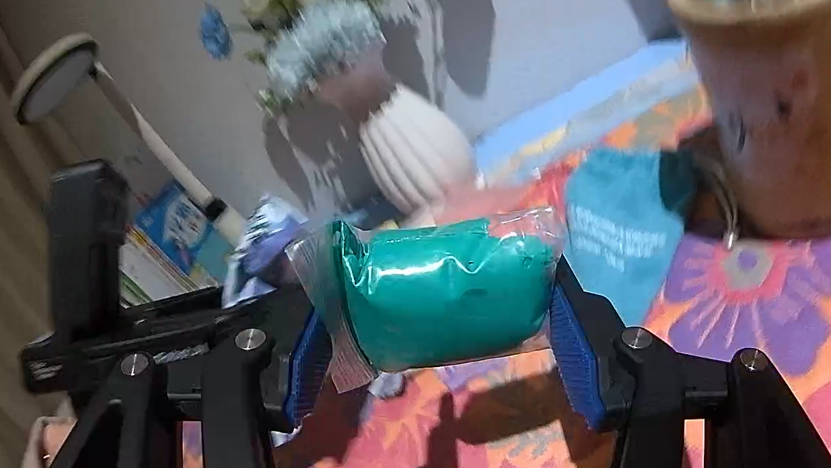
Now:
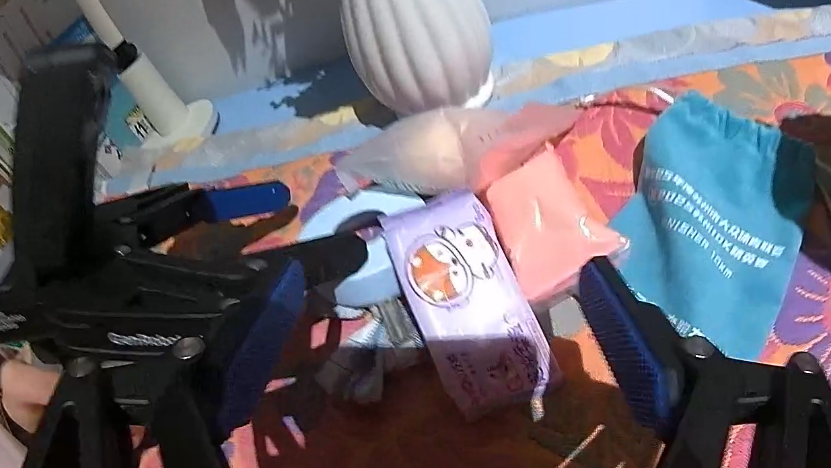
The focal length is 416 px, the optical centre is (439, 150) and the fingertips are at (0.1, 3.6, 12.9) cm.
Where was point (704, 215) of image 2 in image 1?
[603, 232]
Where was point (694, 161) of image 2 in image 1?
[602, 196]
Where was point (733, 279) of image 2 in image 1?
[625, 270]
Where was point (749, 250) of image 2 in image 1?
[639, 246]
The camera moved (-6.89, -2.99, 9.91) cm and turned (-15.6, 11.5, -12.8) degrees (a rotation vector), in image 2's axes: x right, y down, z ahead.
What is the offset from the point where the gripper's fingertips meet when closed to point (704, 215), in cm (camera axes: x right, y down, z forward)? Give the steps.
In image 1: (603, 232)
Lens distortion: too large to triangulate
Estimated depth: about 14.5 cm
Right of the camera: about 10.9 cm
Down from the camera: about 2.7 cm
From the fingertips = (right, down, depth) - fingertips = (10.9, 2.7, 14.5) - (0.1, 3.6, 12.9) = (10.8, -0.9, 1.6) cm
Would closing now pinch that exact spot? no
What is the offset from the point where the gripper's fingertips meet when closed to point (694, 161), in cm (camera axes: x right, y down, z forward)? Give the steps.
In image 1: (602, 196)
Lens distortion: too large to triangulate
Estimated depth: about 16.4 cm
Right of the camera: about 11.6 cm
Down from the camera: about 0.5 cm
From the fingertips = (right, down, depth) - fingertips = (11.6, 0.5, 16.4) - (0.1, 3.6, 12.9) = (11.5, -3.1, 3.5) cm
Would closing now pinch that exact spot? no
